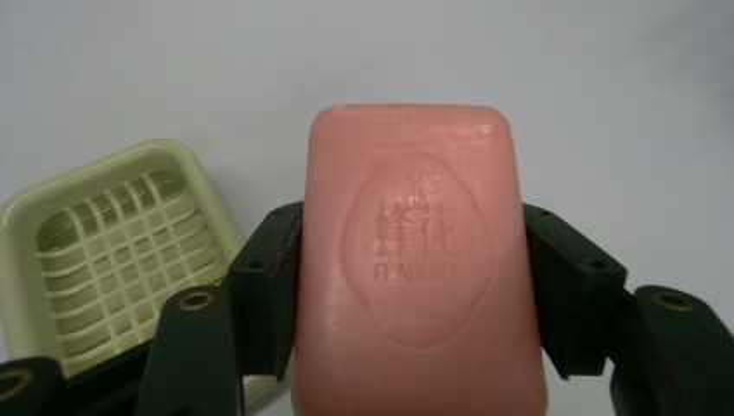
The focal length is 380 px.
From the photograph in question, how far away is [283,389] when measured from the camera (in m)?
0.159

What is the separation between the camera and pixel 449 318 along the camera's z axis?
0.068 m

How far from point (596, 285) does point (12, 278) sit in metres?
0.193

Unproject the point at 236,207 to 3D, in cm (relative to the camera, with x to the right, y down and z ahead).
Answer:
(-6.8, -0.1, 19.5)

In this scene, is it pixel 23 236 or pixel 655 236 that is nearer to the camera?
pixel 23 236

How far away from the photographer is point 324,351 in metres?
0.068

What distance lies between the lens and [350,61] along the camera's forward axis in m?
0.244

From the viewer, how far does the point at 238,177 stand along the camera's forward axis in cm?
20.3

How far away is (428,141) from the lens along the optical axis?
7.7cm

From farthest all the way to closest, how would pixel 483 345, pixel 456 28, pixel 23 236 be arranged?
1. pixel 456 28
2. pixel 23 236
3. pixel 483 345

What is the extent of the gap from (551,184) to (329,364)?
18.5 centimetres

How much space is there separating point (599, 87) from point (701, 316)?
0.758 ft

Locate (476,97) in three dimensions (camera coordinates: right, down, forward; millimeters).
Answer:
(69, -69, 236)

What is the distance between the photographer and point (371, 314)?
0.224 ft

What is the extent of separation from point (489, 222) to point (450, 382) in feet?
0.098

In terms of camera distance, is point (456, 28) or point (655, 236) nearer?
point (655, 236)

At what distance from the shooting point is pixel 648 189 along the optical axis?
0.696ft

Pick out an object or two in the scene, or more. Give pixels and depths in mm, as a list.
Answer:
- pale green soap dish [116,252]: 165 mm
